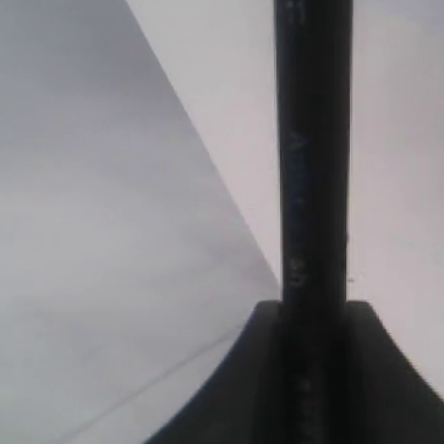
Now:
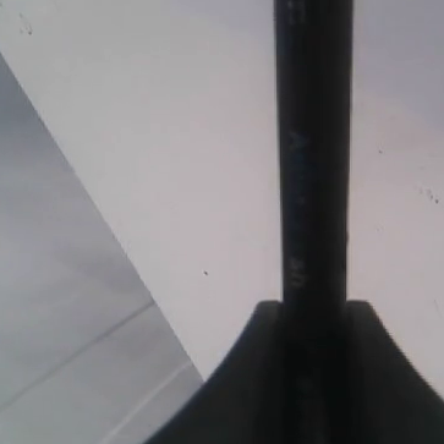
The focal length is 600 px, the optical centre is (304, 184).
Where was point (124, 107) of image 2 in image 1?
[255, 58]
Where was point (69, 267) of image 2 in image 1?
[195, 250]
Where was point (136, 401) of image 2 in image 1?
hidden
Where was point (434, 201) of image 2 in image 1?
out of view
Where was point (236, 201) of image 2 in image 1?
[397, 186]
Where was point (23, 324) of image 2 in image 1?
[144, 312]
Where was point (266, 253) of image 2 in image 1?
[435, 263]
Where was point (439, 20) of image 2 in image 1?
out of view
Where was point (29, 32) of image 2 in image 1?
out of view
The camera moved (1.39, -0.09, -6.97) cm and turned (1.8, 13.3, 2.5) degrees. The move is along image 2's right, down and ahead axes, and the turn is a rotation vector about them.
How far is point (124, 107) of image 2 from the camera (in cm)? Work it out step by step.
In image 1: (255, 58)
Lens distortion: small
Corrected for the turn = (255, 58) rotated by (-1.8, -13.3, -2.5) degrees = (105, 77)
Parallax in y = 77 - 107 = -30 px
Pixels from centre = 77 - 184 = -107 px
Depth = (focal length * move down - pixels from centre * move ahead) / parallax = (600 * (-0.09) - (-107) * (-6.97)) / (-30) = (-54 - 745.79) / (-30) = -799.79 / (-30) = 26.7 cm
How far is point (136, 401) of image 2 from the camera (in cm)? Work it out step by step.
In image 1: hidden, so can't triangulate
Estimated depth ≈ 37.2 cm
